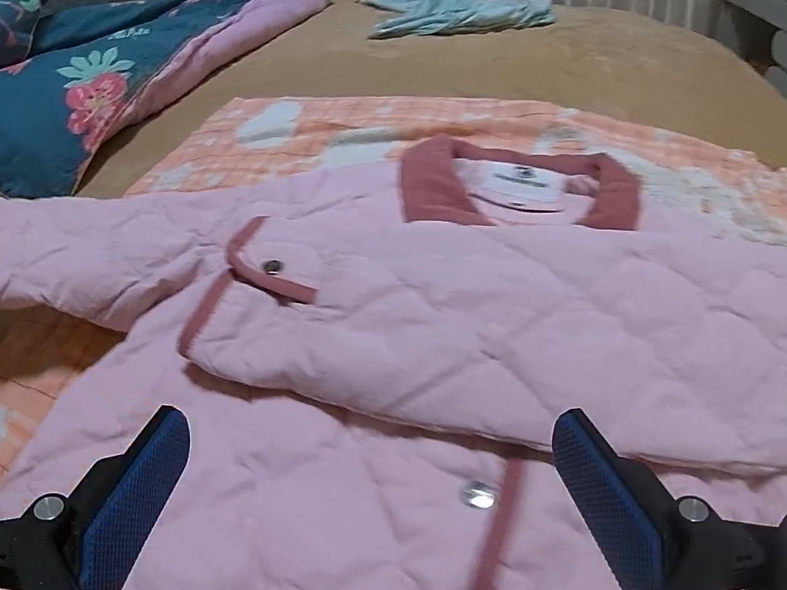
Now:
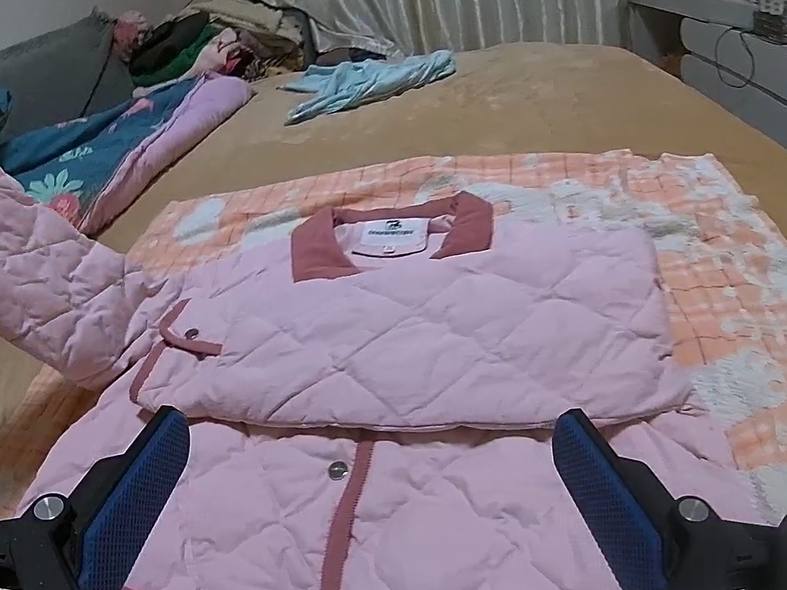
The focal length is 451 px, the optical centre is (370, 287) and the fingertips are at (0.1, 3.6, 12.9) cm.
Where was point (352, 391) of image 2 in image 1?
[511, 392]
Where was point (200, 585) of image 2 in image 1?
out of view
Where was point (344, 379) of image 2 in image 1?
[500, 373]
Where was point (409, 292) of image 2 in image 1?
[570, 266]
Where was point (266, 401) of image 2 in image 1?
[389, 388]
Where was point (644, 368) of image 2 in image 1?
out of view
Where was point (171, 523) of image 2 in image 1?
[230, 544]
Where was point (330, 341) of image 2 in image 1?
[476, 315]
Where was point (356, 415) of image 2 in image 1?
[517, 428]
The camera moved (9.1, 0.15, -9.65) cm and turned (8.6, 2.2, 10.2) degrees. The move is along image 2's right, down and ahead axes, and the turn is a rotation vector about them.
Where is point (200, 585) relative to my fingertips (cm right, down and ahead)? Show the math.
Same point in image 1: out of view, so can't triangulate
Estimated depth ≈ 22.2 cm
Right of the camera ≈ -10.7 cm
Down from the camera ≈ 18.7 cm
From the fingertips = (right, down, depth) - fingertips = (-10.7, 18.7, 22.2) - (0.1, 3.6, 12.9) = (-10.8, 15.1, 9.3) cm
Is that point where the fingertips would close? no
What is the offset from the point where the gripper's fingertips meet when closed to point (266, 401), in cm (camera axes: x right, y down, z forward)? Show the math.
Same point in image 1: (389, 388)
Lens distortion: small
Without the rotation = (389, 388) rotated by (-8.6, -2.2, -10.2) degrees = (397, 458)
Shift in x = 397 - 266 = 131 px
Pixels from centre = 397 - 370 = 27 px
Depth = (focal length · move right - pixels from centre · move ahead) / shift = (451 · 9.1 - 27 · (-9.65)) / 131 = (4104.1 - (-260.55)) / 131 = 4364.65 / 131 = 33.3 cm
Right of the camera ≈ -8.1 cm
Down from the camera ≈ 8.7 cm
From the fingertips = (right, down, depth) - fingertips = (-8.1, 8.7, 33.3) - (0.1, 3.6, 12.9) = (-8.2, 5.1, 20.4) cm
Is that point where the fingertips would close? no
